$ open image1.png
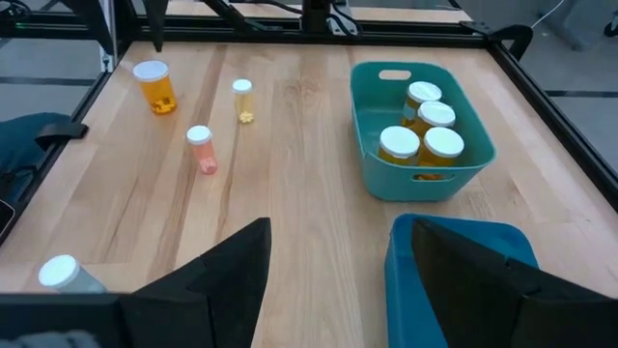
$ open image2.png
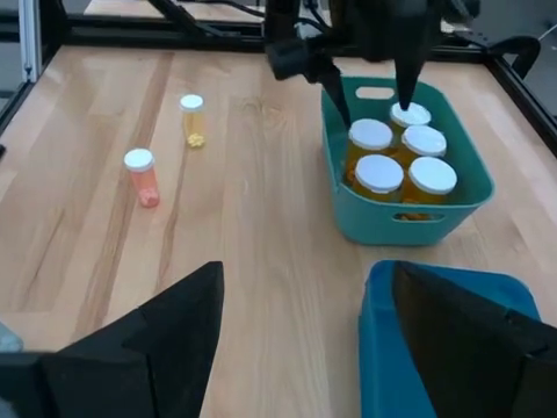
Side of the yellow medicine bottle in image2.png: left.
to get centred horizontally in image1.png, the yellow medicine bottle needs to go left.
